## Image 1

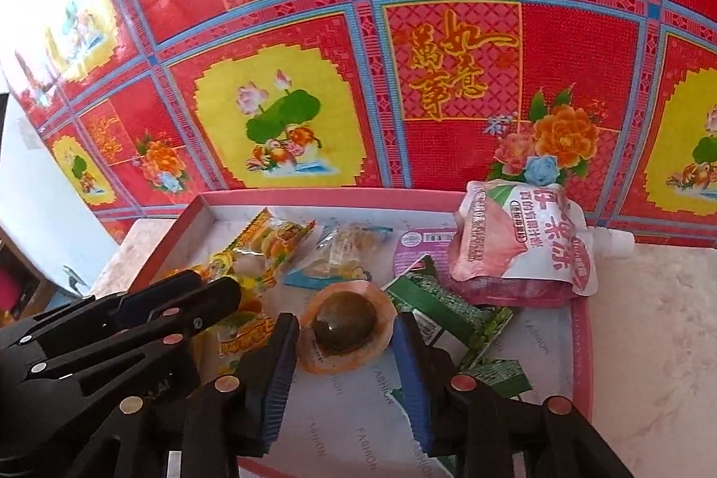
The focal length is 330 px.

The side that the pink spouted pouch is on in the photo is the right.
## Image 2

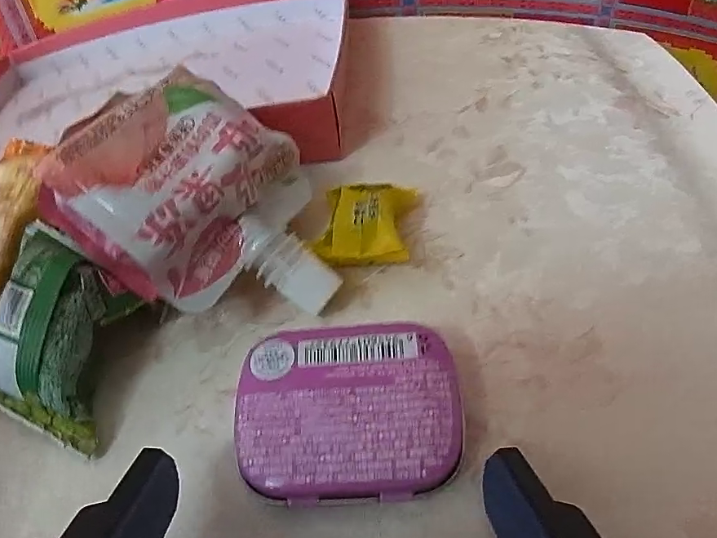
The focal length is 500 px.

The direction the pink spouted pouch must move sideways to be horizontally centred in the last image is right.
